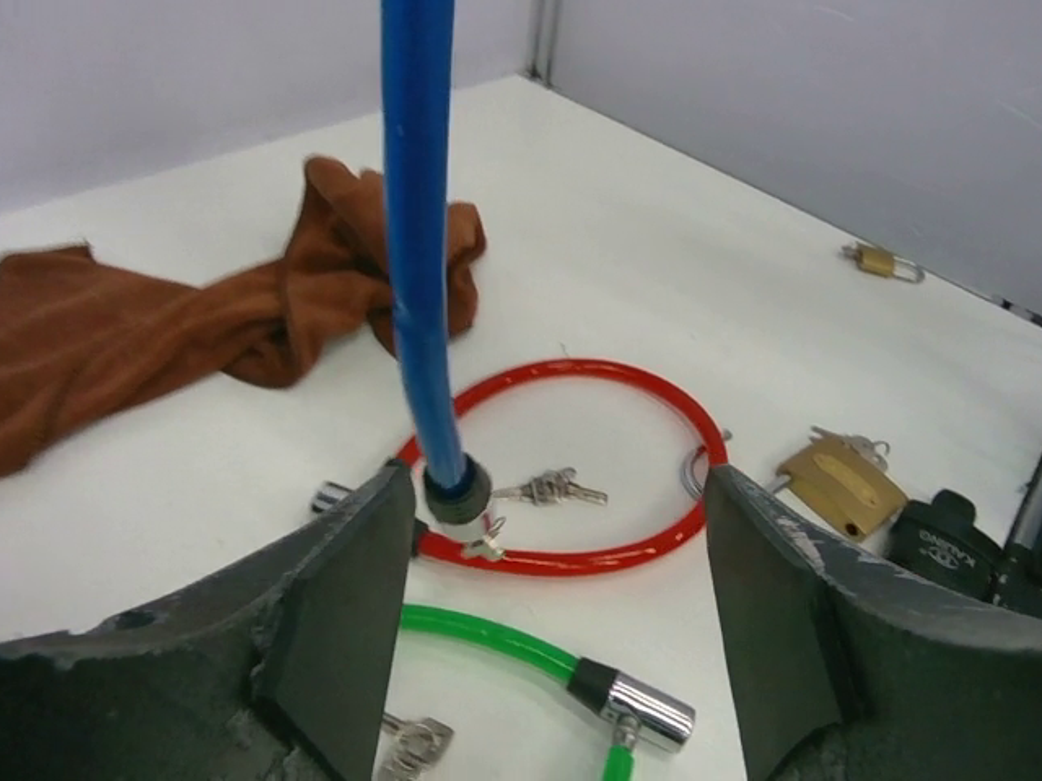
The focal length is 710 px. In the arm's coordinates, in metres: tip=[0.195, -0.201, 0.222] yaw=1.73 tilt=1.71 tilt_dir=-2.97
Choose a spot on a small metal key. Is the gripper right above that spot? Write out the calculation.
Small metal key: at (551, 487)
Spot straight below the gripper: below the image
Gap right in the image ≈ 0.021 m
Gap up in the image ≈ 0.173 m
Image right, in the arm's axes = (cos(yaw), sin(yaw)) = (cos(1.73), sin(1.73)) = (-0.159, 0.987)
Image up, in the arm's axes = (-sin(yaw), cos(yaw)) = (-0.987, -0.159)
Move = gap right × image right + gap up × image up = 0.021 × (-0.159, 0.987) + 0.173 × (-0.987, -0.159) = (-0.174, -0.007) m
Goal = tip + move = (0.195, -0.201) + (-0.174, -0.007) = (0.021, -0.208) m
Length of the move = √((-0.174)² + (-0.007)²) = 0.174 m
Lined up (within 0.02 m)? 0.174 ≥ 0.02, so no
